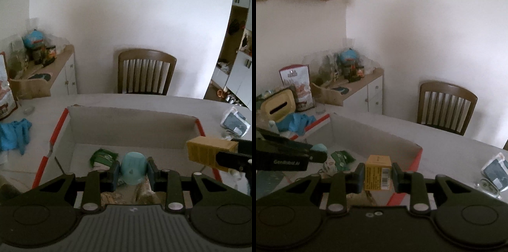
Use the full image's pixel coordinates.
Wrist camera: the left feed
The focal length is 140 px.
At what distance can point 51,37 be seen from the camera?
0.76 metres

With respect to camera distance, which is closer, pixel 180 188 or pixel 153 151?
pixel 180 188

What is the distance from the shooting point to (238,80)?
1.85 metres

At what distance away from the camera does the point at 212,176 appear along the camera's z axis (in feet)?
0.64

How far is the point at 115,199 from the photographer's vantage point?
22.4 centimetres

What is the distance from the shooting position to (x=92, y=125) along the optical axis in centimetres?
30.3

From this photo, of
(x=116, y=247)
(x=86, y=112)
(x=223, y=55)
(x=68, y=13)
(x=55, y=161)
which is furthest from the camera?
(x=223, y=55)

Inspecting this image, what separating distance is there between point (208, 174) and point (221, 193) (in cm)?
18.0

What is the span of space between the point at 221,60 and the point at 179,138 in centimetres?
306.5

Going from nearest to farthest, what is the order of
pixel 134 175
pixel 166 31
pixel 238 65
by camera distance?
pixel 134 175 → pixel 166 31 → pixel 238 65

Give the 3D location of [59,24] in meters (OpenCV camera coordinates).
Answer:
(-0.476, -0.706, 0.751)

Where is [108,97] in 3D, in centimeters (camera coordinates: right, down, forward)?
(-6.2, -9.9, 49.4)

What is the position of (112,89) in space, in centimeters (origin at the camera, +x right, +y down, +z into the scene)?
(-11.8, -30.5, 120.0)

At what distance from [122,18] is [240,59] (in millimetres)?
2195

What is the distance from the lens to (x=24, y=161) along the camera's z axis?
0.28m

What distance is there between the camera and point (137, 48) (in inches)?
38.67

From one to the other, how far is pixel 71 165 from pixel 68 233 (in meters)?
0.28

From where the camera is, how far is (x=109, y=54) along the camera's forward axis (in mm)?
988

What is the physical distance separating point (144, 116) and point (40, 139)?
0.27 meters

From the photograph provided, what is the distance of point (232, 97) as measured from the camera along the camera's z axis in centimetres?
205.0

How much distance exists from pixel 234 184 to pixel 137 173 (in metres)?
0.32

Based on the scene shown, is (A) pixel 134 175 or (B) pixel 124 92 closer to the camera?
(A) pixel 134 175

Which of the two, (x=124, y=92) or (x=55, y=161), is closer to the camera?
(x=55, y=161)
